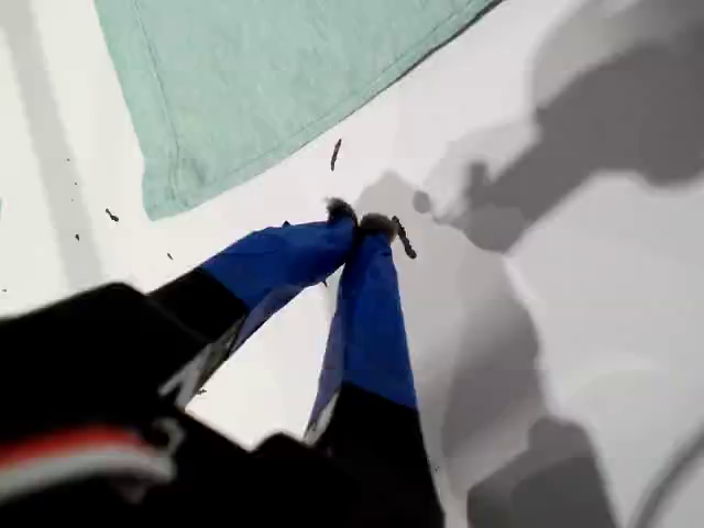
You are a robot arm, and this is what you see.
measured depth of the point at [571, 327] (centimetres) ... 14.9
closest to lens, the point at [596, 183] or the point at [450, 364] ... point at [596, 183]
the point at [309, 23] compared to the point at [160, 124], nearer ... point at [309, 23]
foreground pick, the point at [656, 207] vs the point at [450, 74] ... point at [656, 207]
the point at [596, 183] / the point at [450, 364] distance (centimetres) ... 6.9
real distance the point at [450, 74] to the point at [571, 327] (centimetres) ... 7.9
